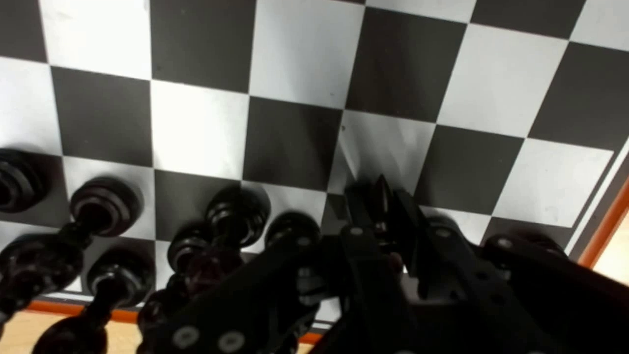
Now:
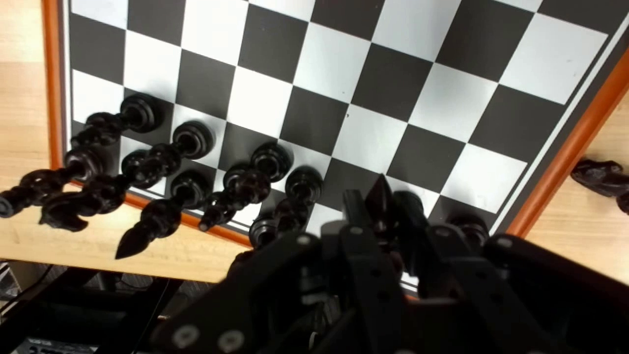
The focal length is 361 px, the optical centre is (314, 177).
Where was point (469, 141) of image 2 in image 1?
[528, 135]
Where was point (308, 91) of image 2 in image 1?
[275, 101]
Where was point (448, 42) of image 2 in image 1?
out of view
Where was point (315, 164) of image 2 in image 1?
[304, 207]
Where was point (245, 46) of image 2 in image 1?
[159, 46]
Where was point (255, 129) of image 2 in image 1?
[202, 172]
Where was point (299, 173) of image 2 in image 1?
[282, 225]
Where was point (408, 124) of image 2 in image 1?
[436, 125]
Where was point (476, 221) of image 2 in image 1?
[544, 240]
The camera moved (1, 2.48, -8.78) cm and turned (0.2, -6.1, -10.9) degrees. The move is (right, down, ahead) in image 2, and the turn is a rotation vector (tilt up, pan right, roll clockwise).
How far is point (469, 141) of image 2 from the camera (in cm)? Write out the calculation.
In image 1: (528, 135)
Lens distortion: small
With the camera's turn undone = (528, 135) rotated by (-0.2, 6.1, 10.9) degrees = (588, 181)
Shift in x = 588 - 469 = 119 px
Pixels from centre = 588 - 314 = 274 px
Depth = (focal length * move right - pixels from centre * move ahead) / shift = (361 * 1 - 274 * (-8.78)) / 119 = (361 - (-2405.72)) / 119 = 2766.72 / 119 = 23.2 cm
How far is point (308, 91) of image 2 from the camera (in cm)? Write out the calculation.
In image 1: (275, 101)
Lens distortion: small
With the camera's turn undone = (275, 101) rotated by (-0.2, 6.1, 10.9) degrees = (328, 100)
Shift in x = 328 - 308 = 20 px
Pixels from centre = 328 - 314 = 14 px
Depth = (focal length * move right - pixels from centre * move ahead) / shift = (361 * 1 - 14 * (-8.78)) / 20 = (361 - (-122.92)) / 20 = 483.92 / 20 = 24.2 cm
